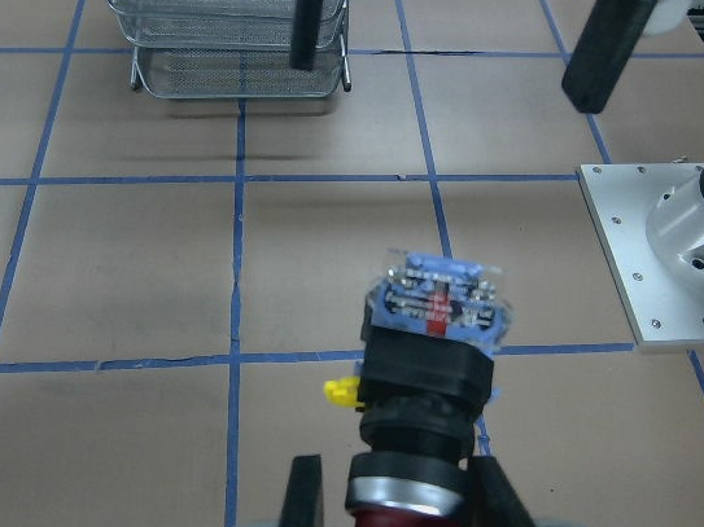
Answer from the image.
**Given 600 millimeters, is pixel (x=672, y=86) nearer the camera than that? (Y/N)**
N.

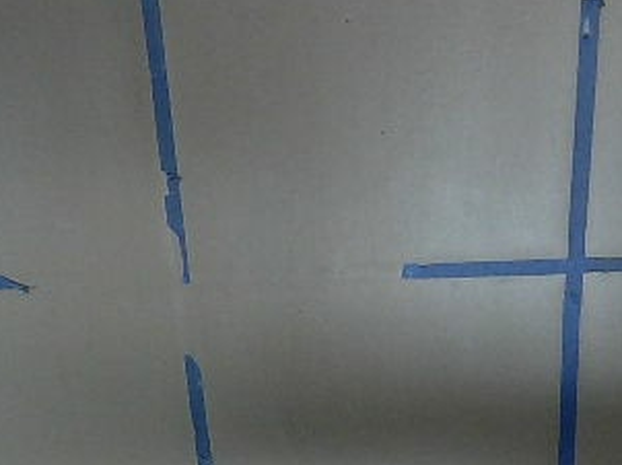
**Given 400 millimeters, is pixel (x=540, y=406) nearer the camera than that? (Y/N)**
N.

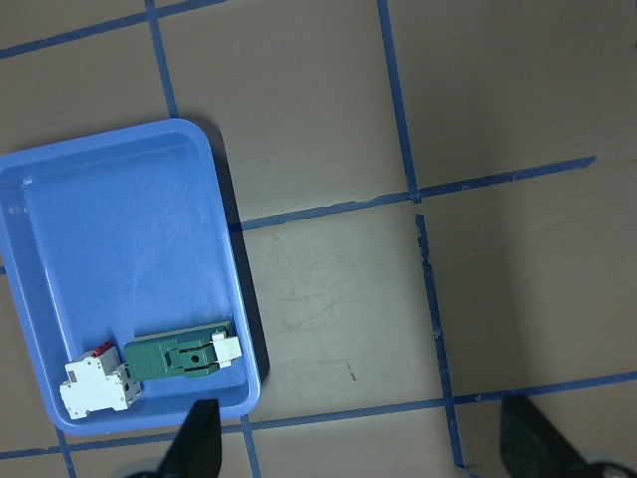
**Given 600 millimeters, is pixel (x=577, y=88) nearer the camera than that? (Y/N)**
Y.

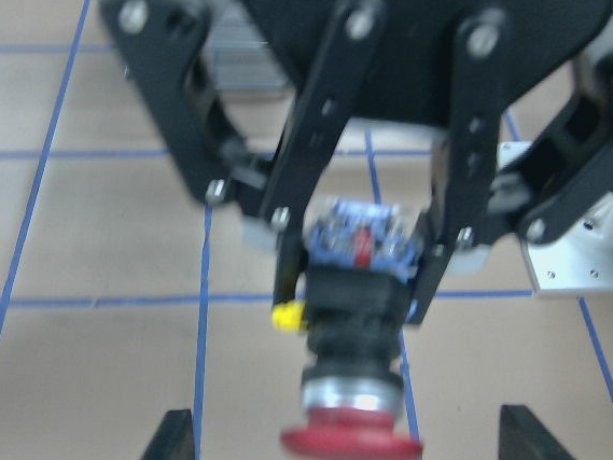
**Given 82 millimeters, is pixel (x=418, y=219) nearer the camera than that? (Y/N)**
N.

